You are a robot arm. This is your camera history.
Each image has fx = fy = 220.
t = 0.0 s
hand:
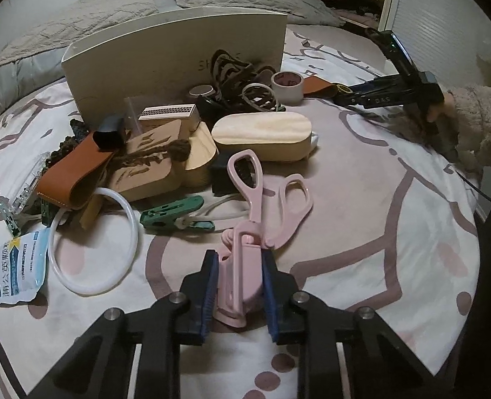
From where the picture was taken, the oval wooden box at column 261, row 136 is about 17 centimetres away.
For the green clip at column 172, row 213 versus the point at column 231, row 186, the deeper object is the point at column 231, row 186.
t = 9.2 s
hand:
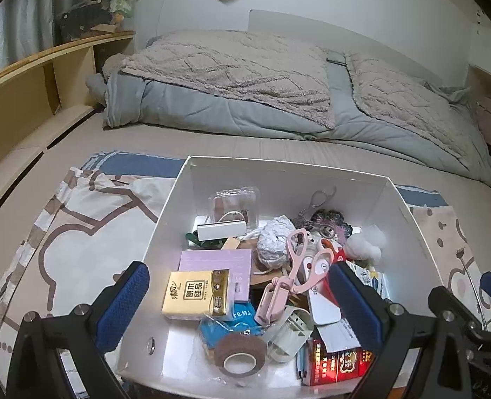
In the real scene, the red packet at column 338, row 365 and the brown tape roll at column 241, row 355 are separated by 11 centimetres, point to point.
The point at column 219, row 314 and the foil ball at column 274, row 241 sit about 11 centimetres from each other.
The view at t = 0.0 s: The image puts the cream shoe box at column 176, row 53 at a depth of 19 centimetres.
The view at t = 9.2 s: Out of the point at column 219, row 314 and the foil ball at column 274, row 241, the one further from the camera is the foil ball at column 274, row 241.
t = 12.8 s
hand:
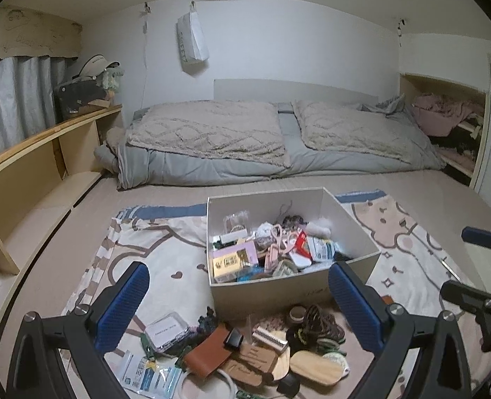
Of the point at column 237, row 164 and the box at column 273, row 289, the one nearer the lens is the box at column 273, row 289.
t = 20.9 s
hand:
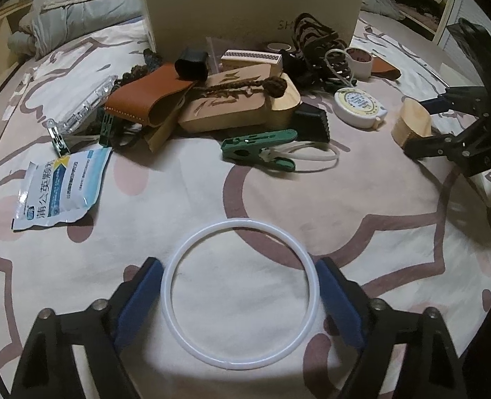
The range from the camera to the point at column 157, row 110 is 13 centimetres.
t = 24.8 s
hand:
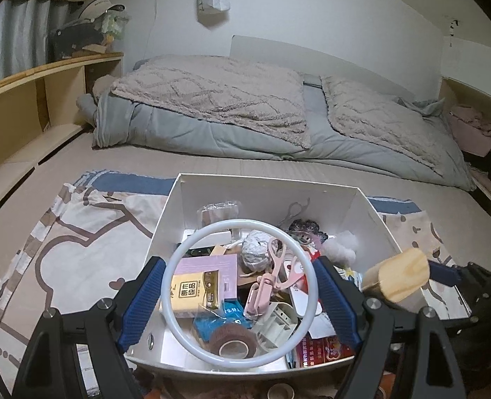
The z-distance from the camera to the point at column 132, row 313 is 7 centimetres.
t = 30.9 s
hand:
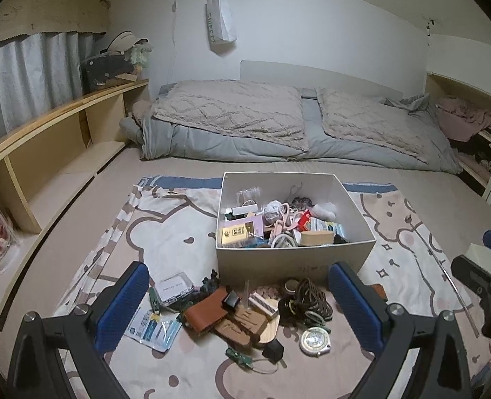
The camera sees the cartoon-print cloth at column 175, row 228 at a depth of 53 centimetres.
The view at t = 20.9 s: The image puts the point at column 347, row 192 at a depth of 14 centimetres.
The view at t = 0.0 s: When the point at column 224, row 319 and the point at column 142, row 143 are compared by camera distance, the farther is the point at column 142, row 143.
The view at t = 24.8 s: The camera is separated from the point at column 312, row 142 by 68 centimetres.
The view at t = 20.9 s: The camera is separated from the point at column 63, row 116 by 17 centimetres.
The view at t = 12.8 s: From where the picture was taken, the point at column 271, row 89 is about 113 centimetres away.
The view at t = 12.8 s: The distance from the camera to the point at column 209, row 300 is 38 centimetres.
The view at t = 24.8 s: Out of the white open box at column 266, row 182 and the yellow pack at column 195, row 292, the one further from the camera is the white open box.
